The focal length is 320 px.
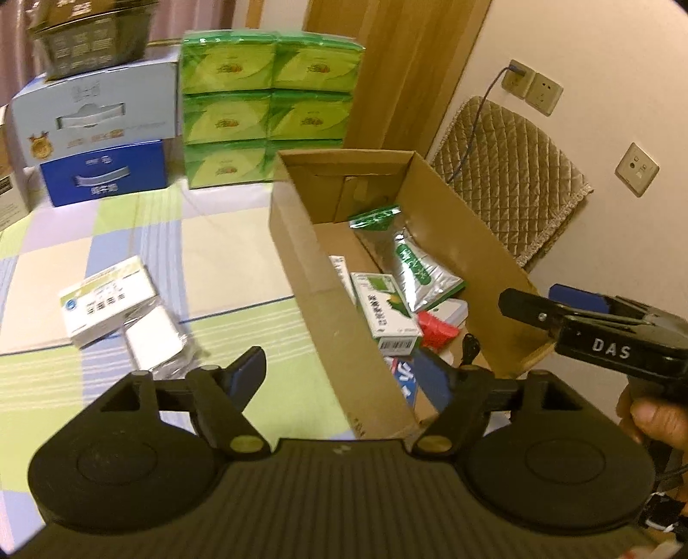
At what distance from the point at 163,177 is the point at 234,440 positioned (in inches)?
19.68

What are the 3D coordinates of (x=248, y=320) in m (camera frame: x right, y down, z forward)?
(-0.109, 0.047, 0.353)

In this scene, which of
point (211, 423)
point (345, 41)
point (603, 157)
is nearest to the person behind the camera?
point (211, 423)

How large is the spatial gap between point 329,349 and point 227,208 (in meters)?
0.283

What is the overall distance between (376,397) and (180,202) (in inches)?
16.03

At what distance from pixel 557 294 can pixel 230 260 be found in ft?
1.201

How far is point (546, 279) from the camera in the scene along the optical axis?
0.726 meters

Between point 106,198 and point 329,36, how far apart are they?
0.432 meters

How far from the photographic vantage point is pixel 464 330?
1.363 feet

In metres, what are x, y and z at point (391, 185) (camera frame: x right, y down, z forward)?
(0.069, -0.142, 0.475)

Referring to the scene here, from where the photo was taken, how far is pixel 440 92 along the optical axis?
0.795 m

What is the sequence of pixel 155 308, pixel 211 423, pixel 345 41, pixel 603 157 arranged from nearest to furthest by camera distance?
pixel 211 423, pixel 155 308, pixel 345 41, pixel 603 157

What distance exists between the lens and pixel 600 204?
55.0 cm

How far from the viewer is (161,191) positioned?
1.473 ft

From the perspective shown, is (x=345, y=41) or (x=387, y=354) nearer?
(x=387, y=354)

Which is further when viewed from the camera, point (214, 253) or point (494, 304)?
point (214, 253)

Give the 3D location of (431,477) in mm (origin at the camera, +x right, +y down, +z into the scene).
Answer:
(16, 37, 51)

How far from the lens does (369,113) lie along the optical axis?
756 mm

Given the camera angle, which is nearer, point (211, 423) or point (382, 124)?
point (211, 423)

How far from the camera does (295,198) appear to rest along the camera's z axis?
31.3 cm

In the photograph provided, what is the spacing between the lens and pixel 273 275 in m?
0.403

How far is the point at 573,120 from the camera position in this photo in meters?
0.544

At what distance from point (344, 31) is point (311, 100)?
0.286 metres
